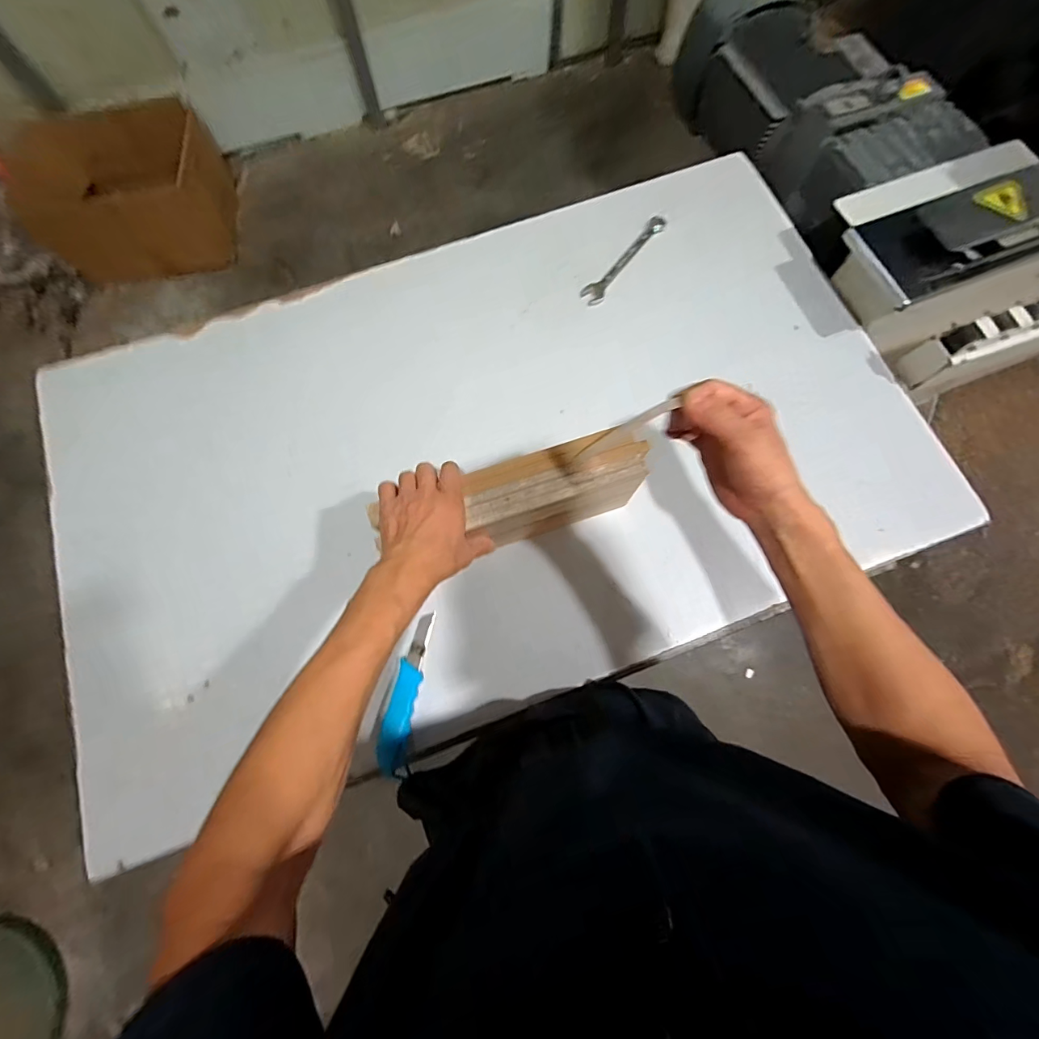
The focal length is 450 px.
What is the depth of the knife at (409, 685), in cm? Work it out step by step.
Edges: (423, 614), (394, 778)
Real span across the line of sight ≈ 20.0 cm
Span in the image = sqrt((423 - 394)^2 + (778 - 614)^2) = 167 px
Distance = focal length * real span / span in the image = 450 * 20.0 / 167 = 53.9 cm
